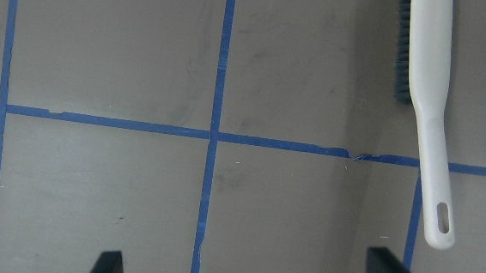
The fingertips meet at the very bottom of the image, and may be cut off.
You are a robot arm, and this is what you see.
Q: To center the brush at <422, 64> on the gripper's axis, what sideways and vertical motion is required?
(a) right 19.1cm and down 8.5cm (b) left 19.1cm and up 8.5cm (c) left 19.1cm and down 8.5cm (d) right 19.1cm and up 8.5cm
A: (d)
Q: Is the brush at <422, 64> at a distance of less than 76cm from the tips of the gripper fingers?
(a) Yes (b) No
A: (a)
